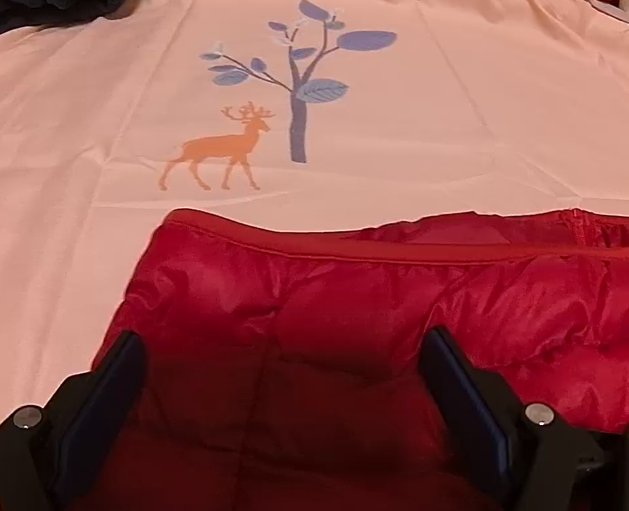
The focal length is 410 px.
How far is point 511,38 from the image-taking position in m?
0.36

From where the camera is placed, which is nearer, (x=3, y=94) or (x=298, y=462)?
(x=298, y=462)

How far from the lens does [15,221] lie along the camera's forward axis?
0.19 metres

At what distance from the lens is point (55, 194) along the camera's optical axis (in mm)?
200

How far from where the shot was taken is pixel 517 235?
140 mm

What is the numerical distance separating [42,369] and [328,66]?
0.906 ft

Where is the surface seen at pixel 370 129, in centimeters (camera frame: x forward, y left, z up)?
(25.0, -3.7, 8.0)

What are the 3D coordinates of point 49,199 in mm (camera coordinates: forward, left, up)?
(197, 152, 30)

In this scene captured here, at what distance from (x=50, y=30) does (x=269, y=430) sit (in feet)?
1.42

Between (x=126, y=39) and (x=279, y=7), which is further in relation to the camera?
(x=279, y=7)

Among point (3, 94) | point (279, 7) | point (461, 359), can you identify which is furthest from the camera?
point (279, 7)

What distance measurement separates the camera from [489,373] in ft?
0.30

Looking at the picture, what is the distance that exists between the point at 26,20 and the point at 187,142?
0.31 m

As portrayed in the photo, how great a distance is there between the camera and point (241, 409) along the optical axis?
112 millimetres

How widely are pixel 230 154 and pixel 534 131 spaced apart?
225mm

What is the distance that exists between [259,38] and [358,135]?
0.14m

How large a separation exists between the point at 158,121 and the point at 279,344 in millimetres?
184

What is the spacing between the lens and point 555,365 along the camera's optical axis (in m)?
0.12

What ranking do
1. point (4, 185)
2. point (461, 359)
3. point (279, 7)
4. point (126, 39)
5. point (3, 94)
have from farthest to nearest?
point (279, 7) → point (126, 39) → point (3, 94) → point (4, 185) → point (461, 359)

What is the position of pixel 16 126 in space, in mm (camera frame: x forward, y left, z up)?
(229, 217, 91)

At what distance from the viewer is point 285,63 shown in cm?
28.7

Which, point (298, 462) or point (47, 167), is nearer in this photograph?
point (298, 462)

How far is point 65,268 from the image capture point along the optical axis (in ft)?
0.57
